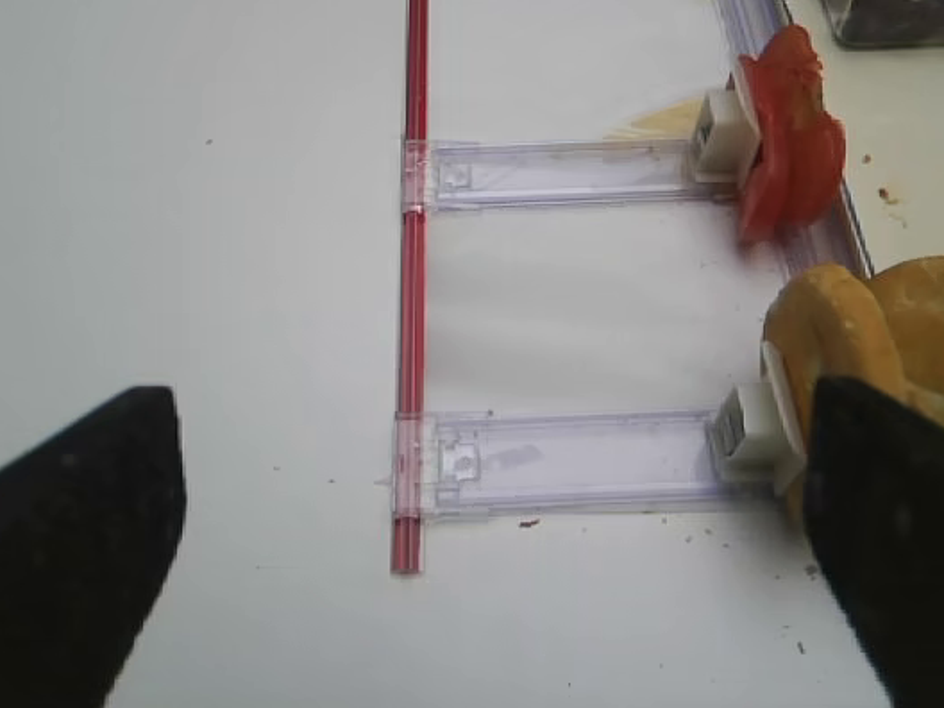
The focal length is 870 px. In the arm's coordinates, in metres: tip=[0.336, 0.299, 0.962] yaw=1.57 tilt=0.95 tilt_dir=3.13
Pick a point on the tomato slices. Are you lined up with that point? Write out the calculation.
Tomato slices: pixel (787, 149)
Where the gripper would land if lowered straight down: (477, 663)
Gap right in the image ≈ 0.124 m
Gap up in the image ≈ 0.181 m
Image right, in the arm's axes = (cos(yaw), sin(yaw)) = (cos(1.57), sin(1.57)) = (0.001, 1.000)
Image up, in the arm's axes = (-sin(yaw), cos(yaw)) = (-1.000, 0.001)
Move = gap right · image right + gap up · image up = 0.124 · (0.001, 1.000) + 0.181 · (-1.000, 0.001) = (-0.181, 0.124) m
Target = tip + move = (0.336, 0.299) + (-0.181, 0.124) = (0.155, 0.423) m
Distance to move = √((-0.181)² + 0.124²) = 0.219 m
Lined up (within 0.02 m)? 0.219 ≥ 0.02, so no
